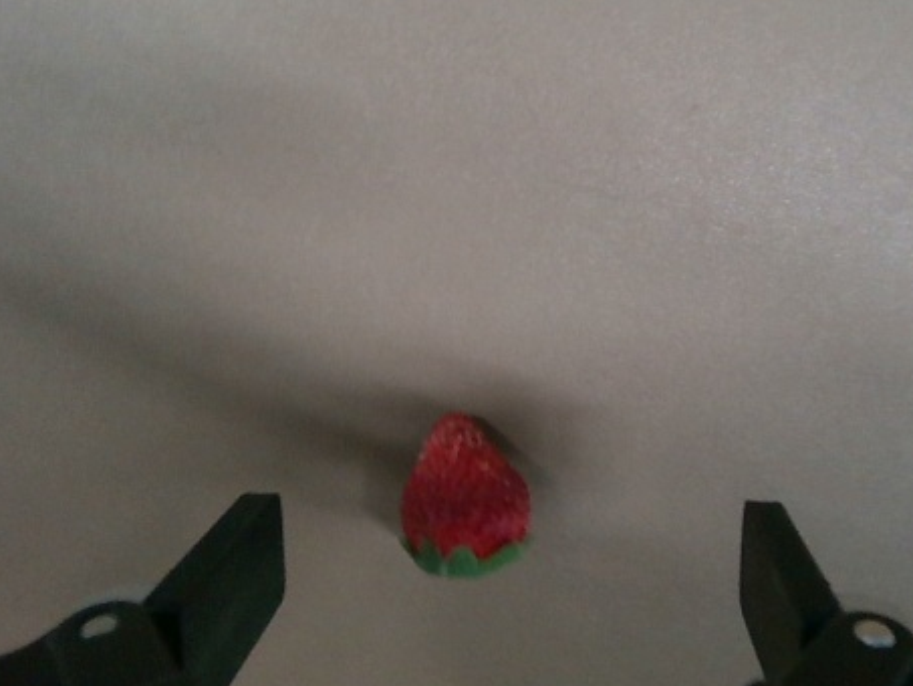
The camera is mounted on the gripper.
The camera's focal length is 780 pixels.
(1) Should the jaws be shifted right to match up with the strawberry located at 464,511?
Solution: No
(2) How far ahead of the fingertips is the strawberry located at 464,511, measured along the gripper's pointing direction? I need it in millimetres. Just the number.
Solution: 14
